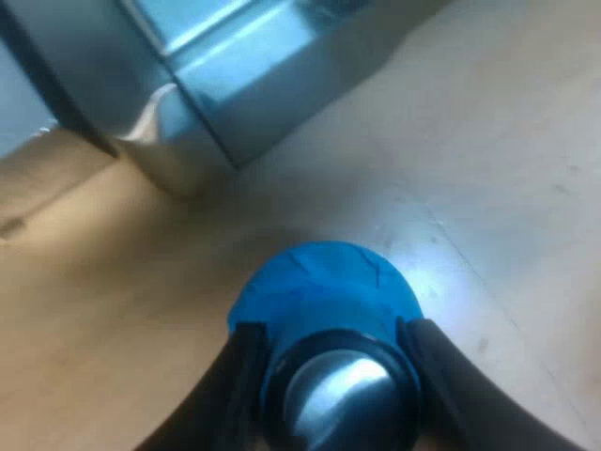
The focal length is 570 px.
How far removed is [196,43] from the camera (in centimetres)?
13.4

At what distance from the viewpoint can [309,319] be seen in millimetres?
98

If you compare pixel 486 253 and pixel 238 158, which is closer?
pixel 238 158

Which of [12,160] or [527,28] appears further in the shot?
[527,28]

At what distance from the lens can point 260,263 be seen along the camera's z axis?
0.617ft

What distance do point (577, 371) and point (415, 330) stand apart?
111 mm

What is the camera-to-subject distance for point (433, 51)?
195 millimetres

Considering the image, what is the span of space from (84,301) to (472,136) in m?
0.140

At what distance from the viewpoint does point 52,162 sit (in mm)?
154

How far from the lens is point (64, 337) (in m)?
0.183

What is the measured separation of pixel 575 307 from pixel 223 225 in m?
0.122

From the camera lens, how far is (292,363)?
8.6 centimetres

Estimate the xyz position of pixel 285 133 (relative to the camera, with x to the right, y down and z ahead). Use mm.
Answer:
(-7, -34, 181)

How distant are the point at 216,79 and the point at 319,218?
6.7 cm

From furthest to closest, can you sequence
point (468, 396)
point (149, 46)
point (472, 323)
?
point (472, 323) → point (149, 46) → point (468, 396)

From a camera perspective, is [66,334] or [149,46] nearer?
[149,46]

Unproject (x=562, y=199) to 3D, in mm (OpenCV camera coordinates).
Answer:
(87, -14, 196)

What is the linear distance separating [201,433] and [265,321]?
43 millimetres

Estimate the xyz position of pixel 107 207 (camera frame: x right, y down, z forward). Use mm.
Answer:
(-65, -11, 185)

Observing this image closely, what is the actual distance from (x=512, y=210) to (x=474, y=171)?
0.061 feet

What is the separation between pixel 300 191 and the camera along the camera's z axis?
0.190 metres

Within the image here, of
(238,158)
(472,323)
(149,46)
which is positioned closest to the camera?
(149,46)

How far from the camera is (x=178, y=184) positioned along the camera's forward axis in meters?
0.171
